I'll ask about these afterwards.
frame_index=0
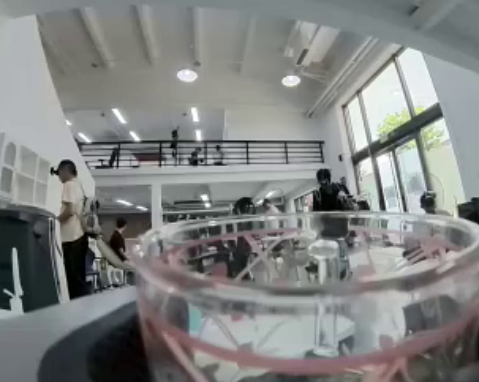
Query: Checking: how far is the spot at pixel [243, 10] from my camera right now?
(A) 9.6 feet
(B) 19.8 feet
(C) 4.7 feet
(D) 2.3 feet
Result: C
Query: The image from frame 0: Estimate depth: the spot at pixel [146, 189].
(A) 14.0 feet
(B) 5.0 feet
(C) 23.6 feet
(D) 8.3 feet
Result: C
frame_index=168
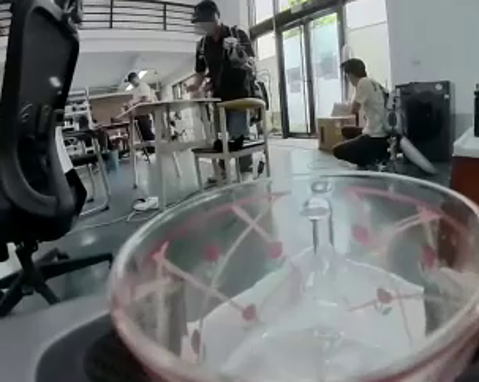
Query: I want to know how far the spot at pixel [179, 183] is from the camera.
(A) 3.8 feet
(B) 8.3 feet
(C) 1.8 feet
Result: B
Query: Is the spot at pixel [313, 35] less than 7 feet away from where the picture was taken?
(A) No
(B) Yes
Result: A
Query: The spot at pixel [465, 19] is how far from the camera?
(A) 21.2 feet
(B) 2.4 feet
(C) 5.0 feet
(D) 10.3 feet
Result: C
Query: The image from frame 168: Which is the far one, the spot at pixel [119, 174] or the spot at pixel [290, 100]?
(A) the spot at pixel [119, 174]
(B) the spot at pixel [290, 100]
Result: B
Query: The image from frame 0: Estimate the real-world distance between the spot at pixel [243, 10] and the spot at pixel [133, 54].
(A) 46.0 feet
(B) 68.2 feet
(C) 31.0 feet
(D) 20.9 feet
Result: D
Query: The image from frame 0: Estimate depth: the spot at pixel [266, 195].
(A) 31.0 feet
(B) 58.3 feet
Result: A
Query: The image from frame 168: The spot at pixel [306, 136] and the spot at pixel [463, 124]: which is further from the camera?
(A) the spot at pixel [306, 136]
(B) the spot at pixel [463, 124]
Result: A
